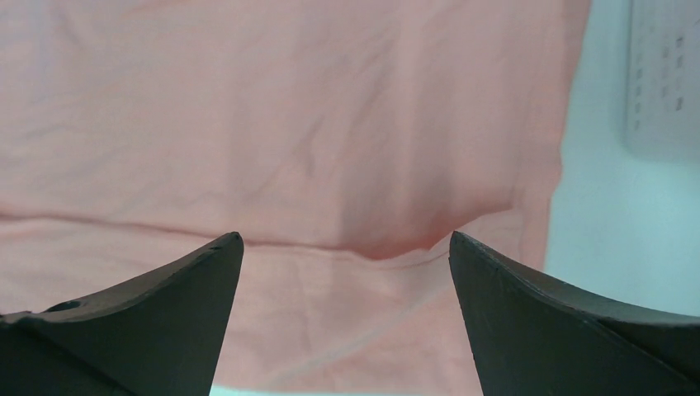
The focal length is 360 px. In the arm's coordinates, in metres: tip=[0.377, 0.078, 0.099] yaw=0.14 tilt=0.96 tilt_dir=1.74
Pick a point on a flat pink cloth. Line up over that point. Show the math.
Flat pink cloth: pixel (290, 124)
Spot straight below the gripper: (353, 234)
Error right in the picture: about -0.044 m
Error up in the picture: about 0.077 m
Picture right, in the arm's axes = (cos(yaw), sin(yaw)) = (cos(0.14), sin(0.14)) = (0.990, 0.140)
Picture up, in the arm's axes = (-sin(yaw), cos(yaw)) = (-0.140, 0.990)
Move = error right * picture right + error up * picture up = -0.044 * (0.990, 0.140) + 0.077 * (-0.140, 0.990) = (-0.054, 0.070) m
Target = tip + move = (0.377, 0.078) + (-0.054, 0.070) = (0.323, 0.148) m
Length of the move = sqrt((-0.054)^2 + 0.070^2) = 0.088 m
Lined up already (within 0.02 m)? 0.088 >= 0.02, so no
